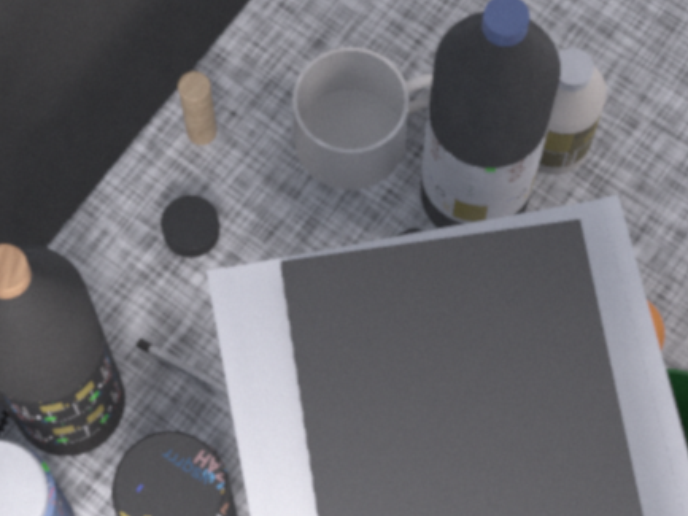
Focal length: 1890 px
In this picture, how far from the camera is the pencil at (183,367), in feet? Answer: about 4.8 ft
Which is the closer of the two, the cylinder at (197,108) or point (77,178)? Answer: the cylinder at (197,108)
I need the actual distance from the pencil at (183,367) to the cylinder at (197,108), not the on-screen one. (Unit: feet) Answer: about 0.7 ft
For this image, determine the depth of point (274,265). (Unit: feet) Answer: about 3.6 ft
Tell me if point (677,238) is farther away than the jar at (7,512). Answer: yes
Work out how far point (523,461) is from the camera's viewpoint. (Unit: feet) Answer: about 3.3 ft
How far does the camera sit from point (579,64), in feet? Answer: about 4.6 ft
